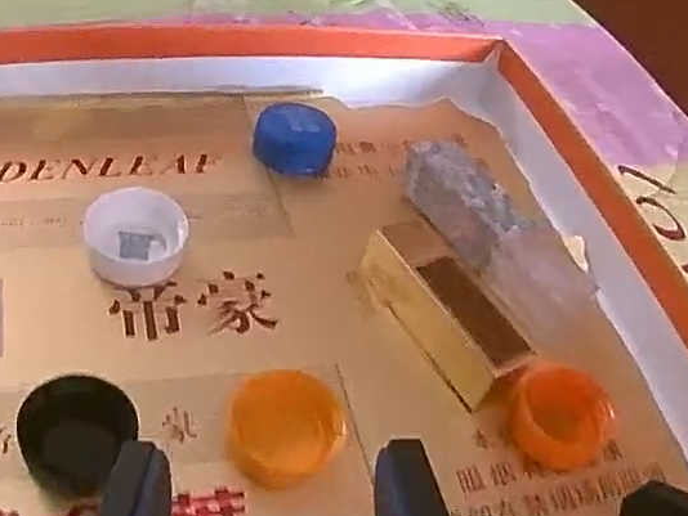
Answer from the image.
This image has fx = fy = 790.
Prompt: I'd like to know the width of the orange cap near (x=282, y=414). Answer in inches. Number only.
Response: 1.2

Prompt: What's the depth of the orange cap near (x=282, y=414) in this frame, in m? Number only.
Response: 0.198

